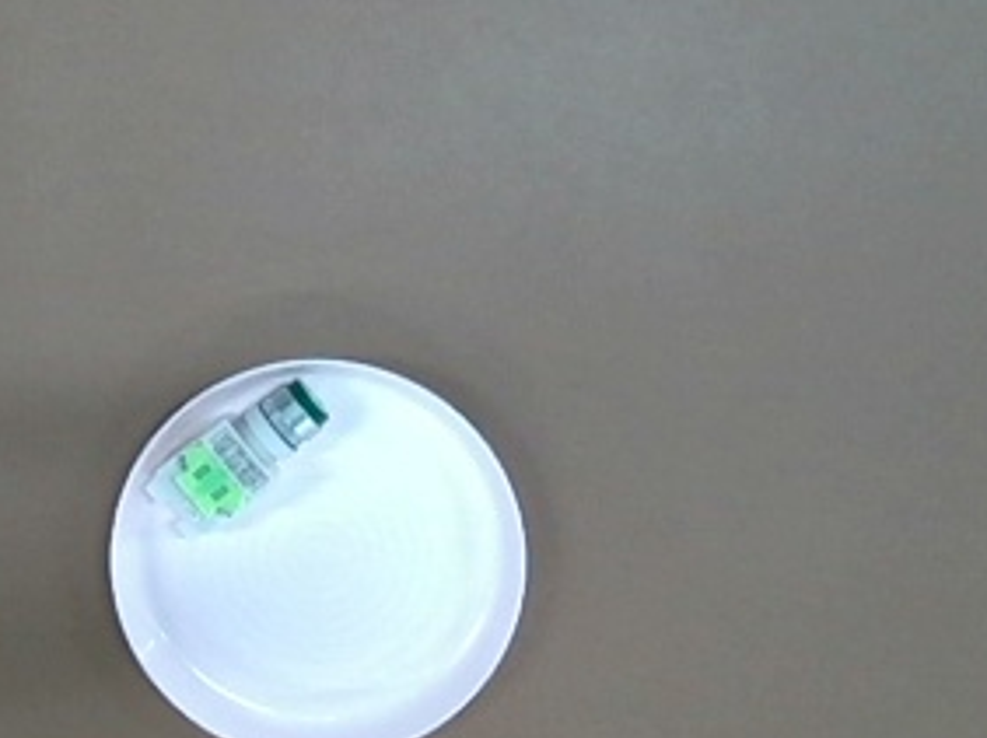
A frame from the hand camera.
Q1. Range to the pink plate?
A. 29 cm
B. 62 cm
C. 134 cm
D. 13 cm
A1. B

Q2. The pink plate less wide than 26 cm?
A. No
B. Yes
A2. B

